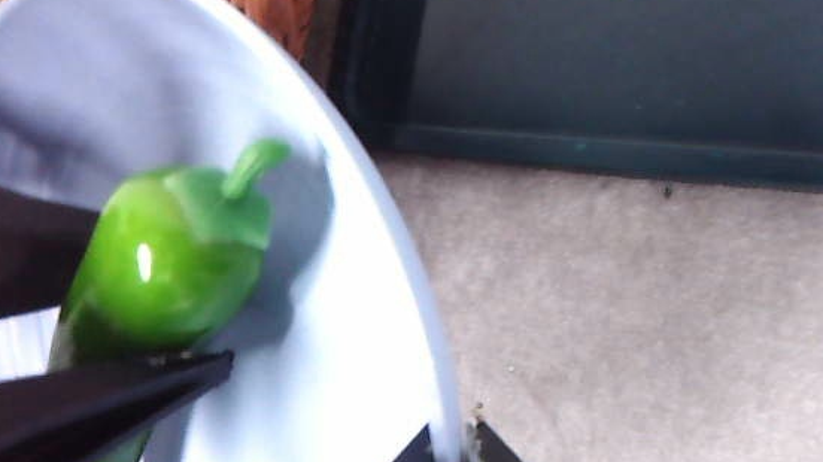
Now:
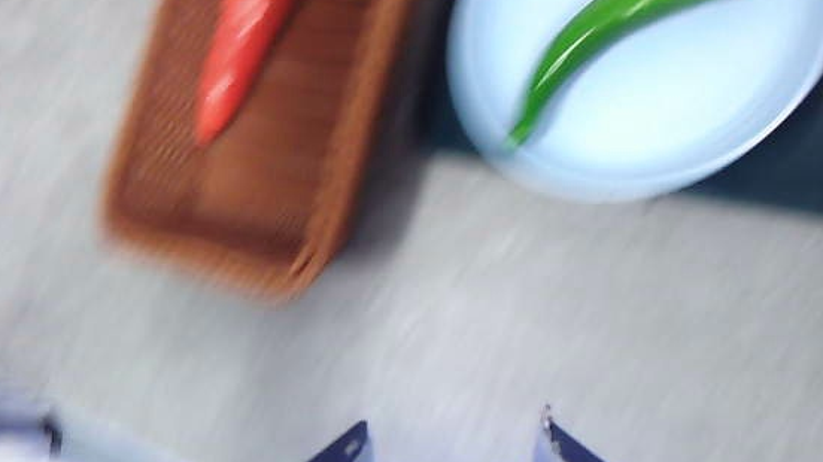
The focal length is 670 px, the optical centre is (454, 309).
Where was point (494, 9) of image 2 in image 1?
out of view
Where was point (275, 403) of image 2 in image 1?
out of view
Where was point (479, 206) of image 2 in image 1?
[424, 222]
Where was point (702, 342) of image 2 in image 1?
[761, 410]
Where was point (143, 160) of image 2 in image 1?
hidden
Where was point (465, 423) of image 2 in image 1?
out of view
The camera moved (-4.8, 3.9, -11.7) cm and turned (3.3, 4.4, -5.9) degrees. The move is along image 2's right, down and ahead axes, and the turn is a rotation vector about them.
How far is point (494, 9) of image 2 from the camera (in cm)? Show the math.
In image 1: out of view, so can't triangulate
Depth by eye ≈ 39.8 cm
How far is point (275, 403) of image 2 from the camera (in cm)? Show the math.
In image 1: out of view, so can't triangulate
Depth by eye ≈ 45.2 cm
